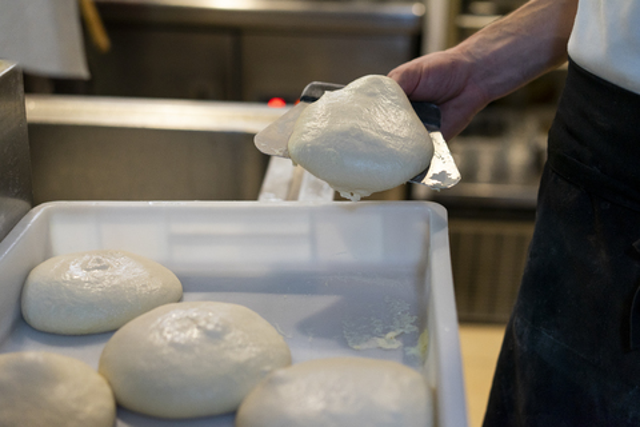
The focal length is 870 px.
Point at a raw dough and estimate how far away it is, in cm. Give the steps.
Location: (191, 359)
Opposite edges: (100, 372), (286, 343)
Size in pixels = √((286 − 100)² + (372 − 343)²) = 188 px
Real size ≈ 14.4 cm
Distance = focal length × real size ÷ size in pixels = 870 × 14.4 ÷ 188 = 66.6 cm
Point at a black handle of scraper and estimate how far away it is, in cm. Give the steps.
Location: (419, 107)
Opposite edges: (304, 88), (440, 118)
Size in pixels = √((440 − 304)² + (118 − 88)²) = 139 px
Real size ≈ 14.9 cm
Distance = focal length × real size ÷ size in pixels = 870 × 14.9 ÷ 139 = 93.3 cm
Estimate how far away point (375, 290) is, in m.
0.774
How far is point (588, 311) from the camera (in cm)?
85.5
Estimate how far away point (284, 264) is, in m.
0.792
